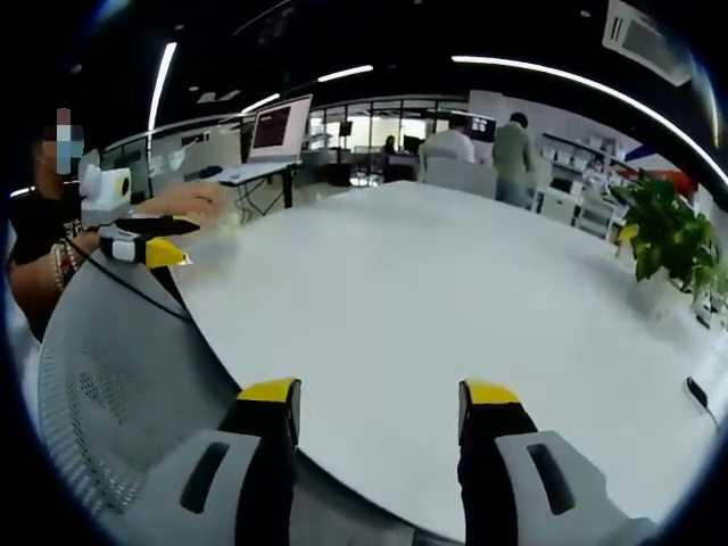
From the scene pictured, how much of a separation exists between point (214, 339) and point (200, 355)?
0.029m

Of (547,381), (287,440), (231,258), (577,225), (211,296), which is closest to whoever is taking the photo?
(287,440)

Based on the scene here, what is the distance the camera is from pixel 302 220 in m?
0.635

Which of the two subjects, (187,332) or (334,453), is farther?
(187,332)

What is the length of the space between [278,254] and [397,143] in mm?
5912

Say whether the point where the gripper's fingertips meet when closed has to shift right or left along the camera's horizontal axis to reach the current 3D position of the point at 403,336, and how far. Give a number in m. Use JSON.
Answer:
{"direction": "right", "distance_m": 0.024}

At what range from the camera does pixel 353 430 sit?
0.178 m

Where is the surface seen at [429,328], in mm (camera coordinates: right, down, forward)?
(70, 64, 293)

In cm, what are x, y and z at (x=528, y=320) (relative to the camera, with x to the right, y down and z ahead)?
(22.9, 6.3, 30.1)

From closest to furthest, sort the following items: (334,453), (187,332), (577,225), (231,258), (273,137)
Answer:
1. (334,453)
2. (187,332)
3. (231,258)
4. (273,137)
5. (577,225)

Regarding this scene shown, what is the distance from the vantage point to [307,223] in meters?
0.609

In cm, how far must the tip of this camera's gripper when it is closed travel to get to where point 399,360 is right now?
12.8

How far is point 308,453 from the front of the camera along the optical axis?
0.155 m

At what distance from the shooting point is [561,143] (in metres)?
3.493

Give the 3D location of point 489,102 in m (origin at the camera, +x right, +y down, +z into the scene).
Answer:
(2.859, -4.302, 4.272)

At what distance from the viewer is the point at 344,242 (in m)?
0.507

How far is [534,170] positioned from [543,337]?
2420mm

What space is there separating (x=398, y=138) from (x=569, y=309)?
622.1 centimetres

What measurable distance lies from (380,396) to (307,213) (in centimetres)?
60.6

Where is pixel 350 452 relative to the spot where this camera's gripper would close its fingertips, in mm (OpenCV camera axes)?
(-30, 88, 32)

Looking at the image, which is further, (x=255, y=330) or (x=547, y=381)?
(x=255, y=330)

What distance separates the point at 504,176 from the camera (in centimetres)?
202.1

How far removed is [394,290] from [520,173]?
2360 millimetres

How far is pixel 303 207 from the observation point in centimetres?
75.3

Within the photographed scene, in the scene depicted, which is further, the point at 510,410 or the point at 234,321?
the point at 234,321

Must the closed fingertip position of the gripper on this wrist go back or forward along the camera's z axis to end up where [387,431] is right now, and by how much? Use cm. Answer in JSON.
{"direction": "forward", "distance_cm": 5.0}

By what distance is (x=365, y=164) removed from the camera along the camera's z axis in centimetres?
517.7
